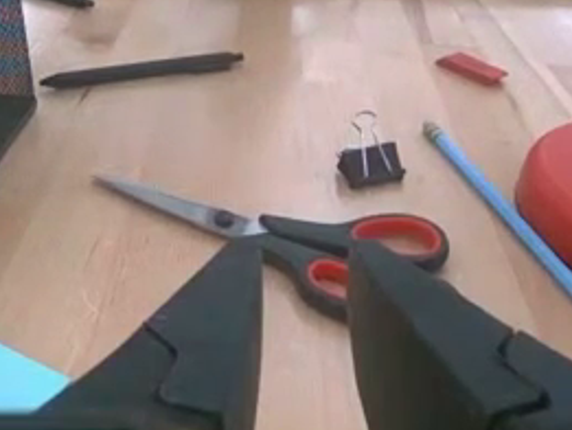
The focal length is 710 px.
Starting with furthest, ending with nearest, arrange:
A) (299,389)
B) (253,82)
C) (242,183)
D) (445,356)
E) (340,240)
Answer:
(253,82) > (242,183) > (340,240) > (299,389) > (445,356)

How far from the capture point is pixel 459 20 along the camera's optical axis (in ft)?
2.012

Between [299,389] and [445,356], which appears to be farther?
[299,389]

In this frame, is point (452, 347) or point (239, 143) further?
point (239, 143)

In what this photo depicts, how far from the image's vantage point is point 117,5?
0.595 m

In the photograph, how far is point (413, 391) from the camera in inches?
3.19

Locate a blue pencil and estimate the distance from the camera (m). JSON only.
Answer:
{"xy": [513, 224], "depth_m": 0.363}

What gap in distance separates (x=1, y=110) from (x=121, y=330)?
0.171m

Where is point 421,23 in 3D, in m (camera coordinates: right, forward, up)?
(0.116, 0.603, 0.166)

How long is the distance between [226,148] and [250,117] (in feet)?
0.136

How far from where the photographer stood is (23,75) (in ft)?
1.336

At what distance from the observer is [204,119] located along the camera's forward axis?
1.437 feet

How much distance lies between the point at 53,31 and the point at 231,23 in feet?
0.475

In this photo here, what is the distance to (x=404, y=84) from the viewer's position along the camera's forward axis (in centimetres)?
49.9

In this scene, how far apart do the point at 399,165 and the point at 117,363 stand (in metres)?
0.345

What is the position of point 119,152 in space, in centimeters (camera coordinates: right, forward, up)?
(-9.7, 39.9, 3.6)

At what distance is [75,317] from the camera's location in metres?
0.290

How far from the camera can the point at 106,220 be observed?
34.7cm
